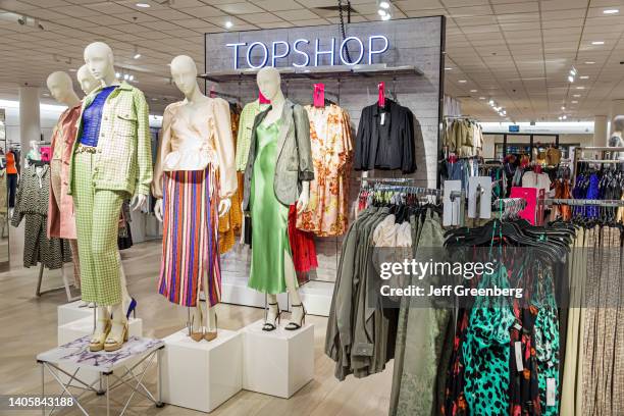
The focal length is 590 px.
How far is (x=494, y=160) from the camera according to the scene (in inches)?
345

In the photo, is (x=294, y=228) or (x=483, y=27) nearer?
(x=294, y=228)

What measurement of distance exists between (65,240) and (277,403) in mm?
3513

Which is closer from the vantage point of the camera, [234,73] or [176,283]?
[176,283]

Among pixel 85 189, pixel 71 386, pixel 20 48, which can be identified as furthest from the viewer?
pixel 20 48

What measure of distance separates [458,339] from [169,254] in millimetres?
1846

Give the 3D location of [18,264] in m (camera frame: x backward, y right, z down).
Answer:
(-7.71, -3.86, 0.75)

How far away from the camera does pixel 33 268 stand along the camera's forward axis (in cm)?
753

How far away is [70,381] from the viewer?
348cm

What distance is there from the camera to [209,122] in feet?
11.6

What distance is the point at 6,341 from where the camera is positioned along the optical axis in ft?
15.3

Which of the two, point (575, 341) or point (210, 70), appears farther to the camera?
point (210, 70)

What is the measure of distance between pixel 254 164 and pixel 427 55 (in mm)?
2391

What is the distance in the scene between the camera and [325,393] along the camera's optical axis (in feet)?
12.4

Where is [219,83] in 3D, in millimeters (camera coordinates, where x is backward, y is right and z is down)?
(-6238, -983, -1330)

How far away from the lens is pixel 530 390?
224cm

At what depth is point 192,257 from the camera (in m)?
3.48

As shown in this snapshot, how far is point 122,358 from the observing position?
3.17 meters

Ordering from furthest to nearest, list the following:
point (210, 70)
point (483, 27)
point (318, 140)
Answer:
point (483, 27) → point (210, 70) → point (318, 140)

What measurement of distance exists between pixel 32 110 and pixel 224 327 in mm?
12422

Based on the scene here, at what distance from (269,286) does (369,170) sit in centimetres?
209

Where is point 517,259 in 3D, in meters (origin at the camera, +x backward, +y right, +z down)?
(-2.32, 0.82, 0.20)

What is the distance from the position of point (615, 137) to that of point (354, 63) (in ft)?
10.4
